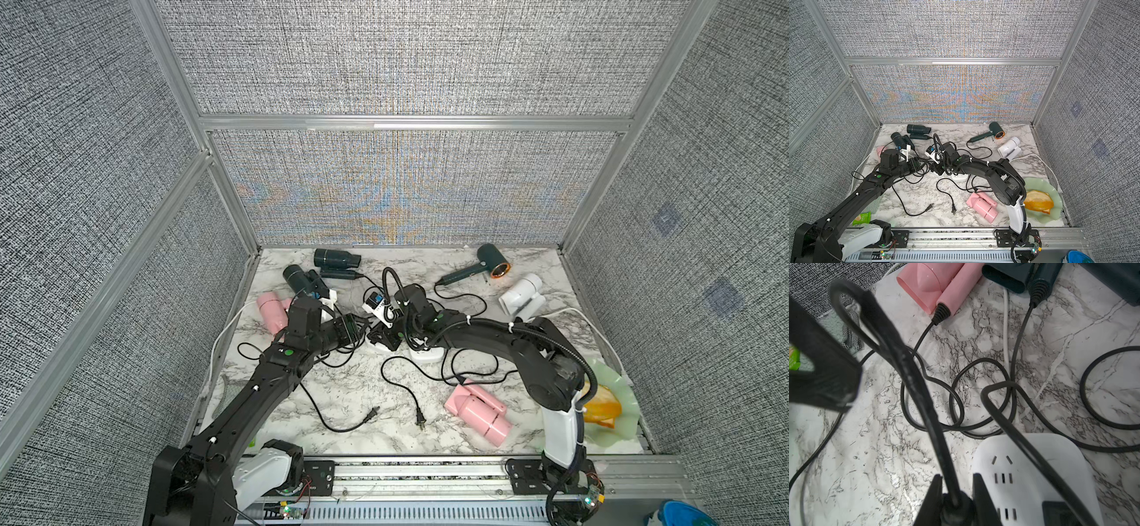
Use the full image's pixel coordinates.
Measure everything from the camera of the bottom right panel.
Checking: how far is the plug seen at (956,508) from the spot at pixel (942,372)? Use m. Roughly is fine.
0.19 m
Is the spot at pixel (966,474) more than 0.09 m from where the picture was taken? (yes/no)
yes
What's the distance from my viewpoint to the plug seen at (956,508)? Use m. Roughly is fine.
0.07 m
